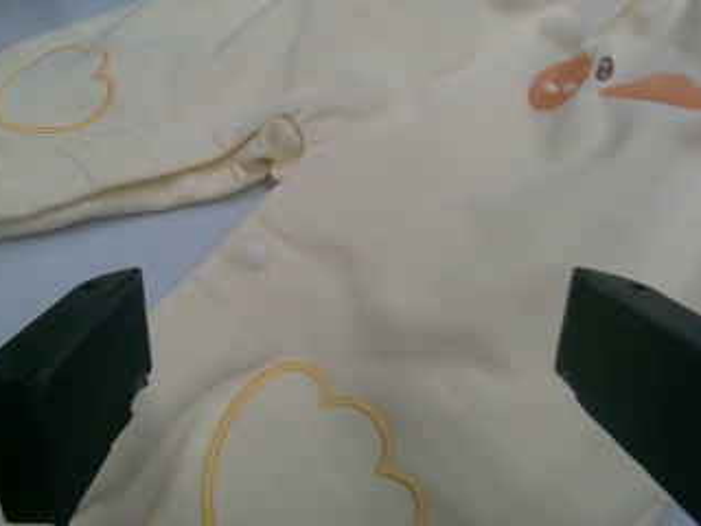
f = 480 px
Question: Camera-to-spot at [588, 351] range?
a) 0.091 m
b) 0.060 m
Answer: a

Question: How much further from the lens than the spot at [529, 312] is the spot at [270, 38]?
a) 0.056 m
b) 0.036 m
Answer: a

Question: How much is the distance from the spot at [270, 38] to the spot at [185, 496]?
a) 0.191 m
b) 0.331 m
Answer: a

Question: Could you estimate how far the spot at [185, 496] is from the camera?
a) 0.256 m
b) 0.985 m
c) 0.130 m
d) 0.502 m
Answer: c

Question: Tell me if the spot at [259, 178] is beyond 0.5 m from the camera.
a) No
b) Yes
Answer: a

Question: Which has more distance from the camera: the spot at [496, 270] or the spot at [47, 62]?
a) the spot at [47, 62]
b) the spot at [496, 270]
Answer: a

Question: I'd like to know the distance between the spot at [529, 312] and the spot at [496, 270].
Answer: 0.017 m.

